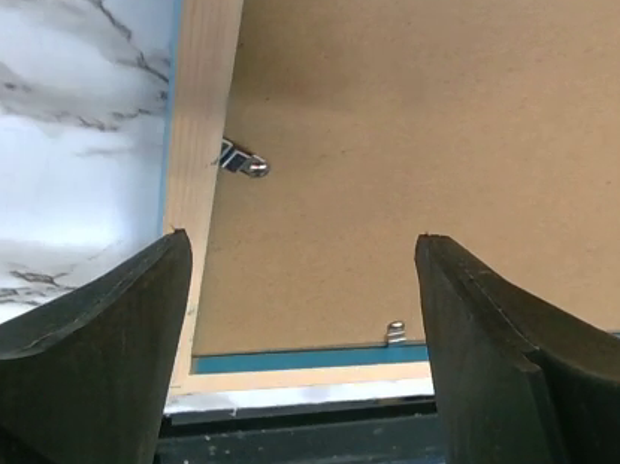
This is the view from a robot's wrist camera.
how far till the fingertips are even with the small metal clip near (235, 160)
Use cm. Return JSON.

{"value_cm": 4.1}

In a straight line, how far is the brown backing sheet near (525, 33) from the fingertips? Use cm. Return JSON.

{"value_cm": 9.6}

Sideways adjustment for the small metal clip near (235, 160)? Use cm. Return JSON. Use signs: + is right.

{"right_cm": -2.5}

